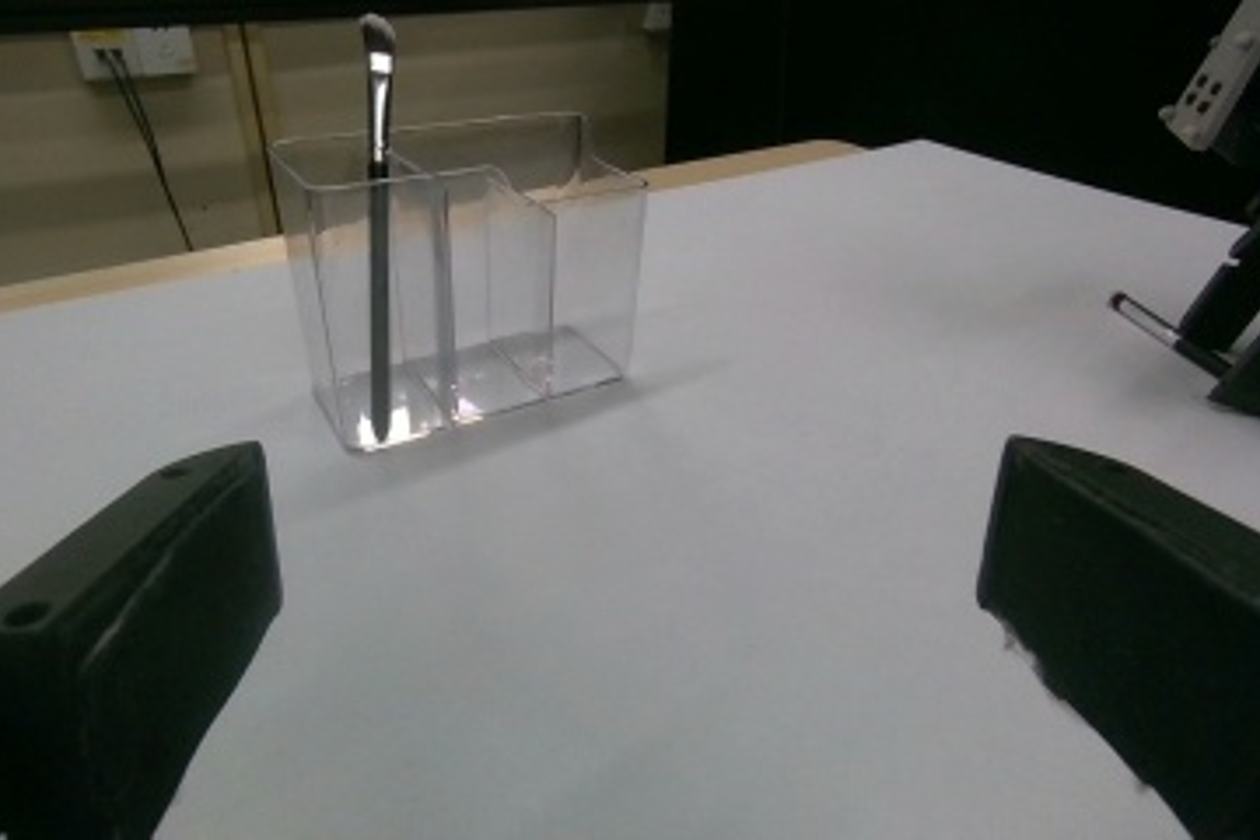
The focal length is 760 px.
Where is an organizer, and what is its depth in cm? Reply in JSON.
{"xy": [512, 211], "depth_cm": 26.3}
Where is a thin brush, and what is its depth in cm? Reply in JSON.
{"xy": [386, 75], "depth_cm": 27.8}
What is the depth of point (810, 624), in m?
0.23
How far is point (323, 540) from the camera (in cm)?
24.9
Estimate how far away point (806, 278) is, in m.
0.43
